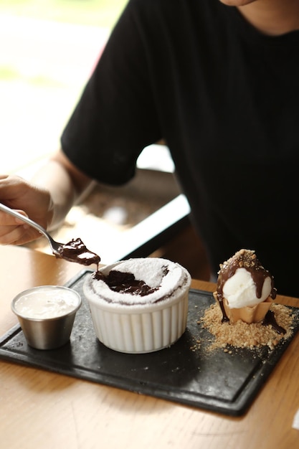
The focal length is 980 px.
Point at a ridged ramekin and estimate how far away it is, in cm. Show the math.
Position in the image: (139, 316)
Endpoints: (93, 322), (186, 309)
Span in the image = √((186 − 93)² + (322 − 309)²) = 94 px
Actual span ≈ 8.4 cm
Distance from the camera = focal length × actual span ÷ span in the image = 980 × 8.4 ÷ 94 = 87.6 cm
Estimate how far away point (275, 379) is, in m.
0.844
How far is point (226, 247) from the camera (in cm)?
117.9
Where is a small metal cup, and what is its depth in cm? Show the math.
Position in the image: (44, 325)
Endpoints: (36, 348), (57, 285)
Span in the image = √((57 − 36)² + (348 − 285)²) = 66 px
Actual span ≈ 6.0 cm
Distance from the camera = focal length × actual span ÷ span in the image = 980 × 6.0 ÷ 66 = 89.1 cm
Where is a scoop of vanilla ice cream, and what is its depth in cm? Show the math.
Position in the image: (244, 290)
Endpoints: (223, 290), (271, 288)
Span in the image = √((271 − 223)² + (290 − 288)²) = 48 px
Actual span ≈ 4.4 cm
Distance from the camera = focal length × actual span ÷ span in the image = 980 × 4.4 ÷ 48 = 89.8 cm
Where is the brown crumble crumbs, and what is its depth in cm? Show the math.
Position in the image: (246, 330)
Endpoints: (198, 323), (293, 328)
Span in the image = √((293 − 198)² + (328 − 323)²) = 95 px
Actual span ≈ 8.8 cm
Distance from the camera = focal length × actual span ÷ span in the image = 980 × 8.8 ÷ 95 = 90.8 cm
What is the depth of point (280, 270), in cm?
112.6
